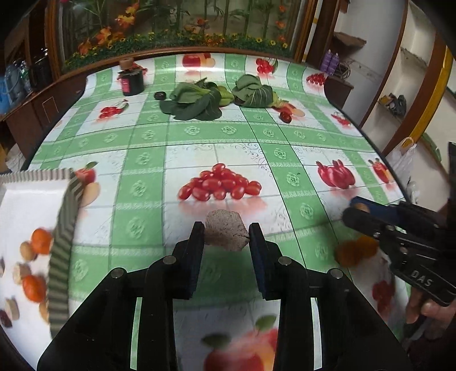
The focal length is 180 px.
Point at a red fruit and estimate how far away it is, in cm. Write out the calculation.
Location: (201, 195)
Edges: (191, 191), (209, 198)
Size in the image = sqrt((209 - 191)^2 + (198 - 191)^2) = 19 px
Real size: about 2.2 cm
Distance from the camera = focal length * real size / size in the image = 180 * 2.2 / 19 = 20.8 cm
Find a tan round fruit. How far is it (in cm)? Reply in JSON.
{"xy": [92, 189], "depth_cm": 17.7}
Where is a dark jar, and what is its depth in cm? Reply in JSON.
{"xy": [132, 80], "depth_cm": 30.6}
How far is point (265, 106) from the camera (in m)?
0.34
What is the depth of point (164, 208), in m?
0.18
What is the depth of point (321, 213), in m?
0.20
